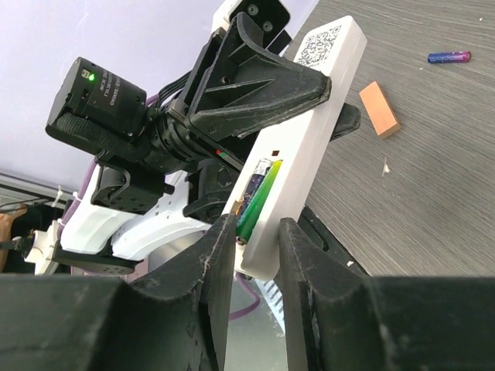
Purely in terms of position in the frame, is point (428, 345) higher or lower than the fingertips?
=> lower
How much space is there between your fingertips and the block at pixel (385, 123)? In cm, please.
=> approximately 29.4 centimeters
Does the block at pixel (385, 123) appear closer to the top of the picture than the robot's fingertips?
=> yes
